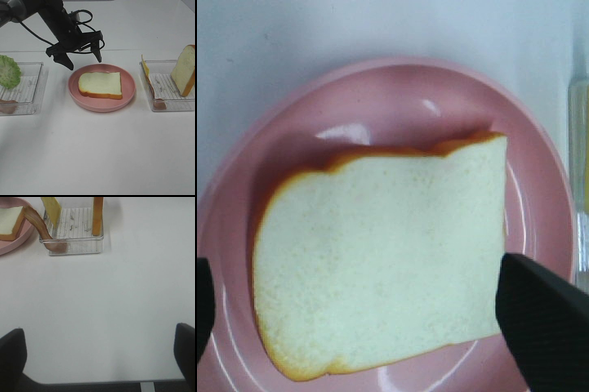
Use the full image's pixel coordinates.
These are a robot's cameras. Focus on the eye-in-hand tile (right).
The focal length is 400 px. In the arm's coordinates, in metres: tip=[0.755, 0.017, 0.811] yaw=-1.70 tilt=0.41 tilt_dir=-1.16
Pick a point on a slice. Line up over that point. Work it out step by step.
Slice: at (380, 261)
Where the gripper would land: (308, 233)
Gap right in the image ≈ 0.034 m
Gap up in the image ≈ -0.017 m
Image right, in the arm's axes = (cos(yaw), sin(yaw)) = (cos(-1.70), sin(-1.70)) = (-0.129, -0.992)
Image up, in the arm's axes = (-sin(yaw), cos(yaw)) = (0.992, -0.129)
Move = gap right · image right + gap up · image up = 0.034 · (-0.129, -0.992) + (-0.017) · (0.992, -0.129) = (-0.021, -0.032) m
Goal = tip + move = (0.755, 0.017) + (-0.021, -0.032) = (0.734, -0.015) m
Length of the move = √((-0.021)² + (-0.032)²) = 0.038 m
Lined up before moving (within 0.02 m)? 0.038 ≥ 0.02, so no
